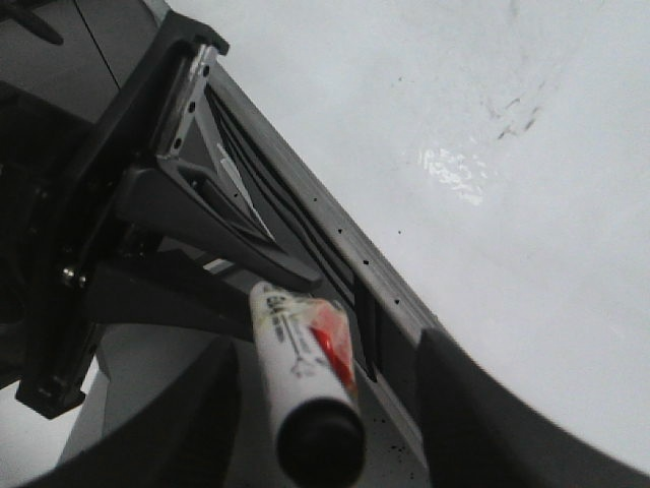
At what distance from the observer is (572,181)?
22.2cm

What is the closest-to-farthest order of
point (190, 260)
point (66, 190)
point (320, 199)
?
point (66, 190) < point (190, 260) < point (320, 199)

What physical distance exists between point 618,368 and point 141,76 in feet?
0.69

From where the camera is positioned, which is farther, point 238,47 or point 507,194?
point 238,47

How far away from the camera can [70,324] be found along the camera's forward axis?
0.18 meters

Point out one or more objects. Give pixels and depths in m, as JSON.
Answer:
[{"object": "dark metal bracket", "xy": [183, 204], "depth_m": 0.166}]

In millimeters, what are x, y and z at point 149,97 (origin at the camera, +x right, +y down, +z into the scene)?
(-63, -48, 177)

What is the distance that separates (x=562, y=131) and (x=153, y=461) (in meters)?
0.22

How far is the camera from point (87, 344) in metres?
0.19

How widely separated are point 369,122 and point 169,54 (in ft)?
0.52

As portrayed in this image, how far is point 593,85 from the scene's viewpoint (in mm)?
220

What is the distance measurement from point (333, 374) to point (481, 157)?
0.17m

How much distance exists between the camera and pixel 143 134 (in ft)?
0.59

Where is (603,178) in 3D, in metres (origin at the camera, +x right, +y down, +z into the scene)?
(0.117, -0.023, 0.213)

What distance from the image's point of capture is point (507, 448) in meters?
0.07

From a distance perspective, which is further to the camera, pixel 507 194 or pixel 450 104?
pixel 450 104

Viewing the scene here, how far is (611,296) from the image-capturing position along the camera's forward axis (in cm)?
20.5

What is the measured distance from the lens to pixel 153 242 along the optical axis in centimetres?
19.1
